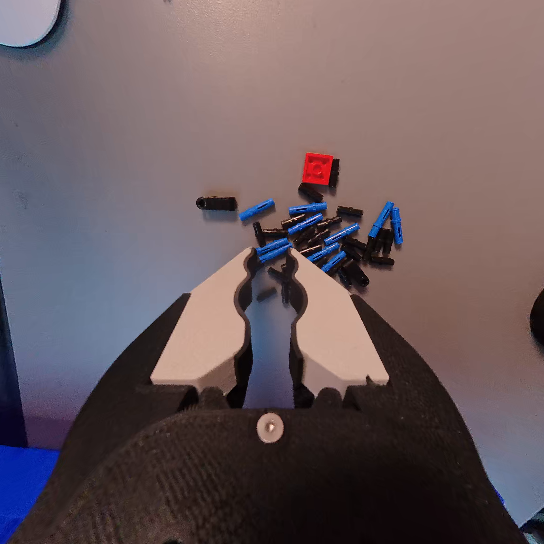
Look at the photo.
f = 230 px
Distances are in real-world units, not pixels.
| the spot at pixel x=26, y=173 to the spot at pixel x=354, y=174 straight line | 200mm |
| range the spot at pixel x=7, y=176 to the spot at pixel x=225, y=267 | 151mm |
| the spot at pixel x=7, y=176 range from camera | 138mm |
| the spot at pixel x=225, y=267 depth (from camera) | 112mm |
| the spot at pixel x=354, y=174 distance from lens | 142mm |
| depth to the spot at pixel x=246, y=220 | 151mm |
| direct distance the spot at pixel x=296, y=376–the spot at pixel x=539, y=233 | 202mm |
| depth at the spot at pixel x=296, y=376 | 77mm |
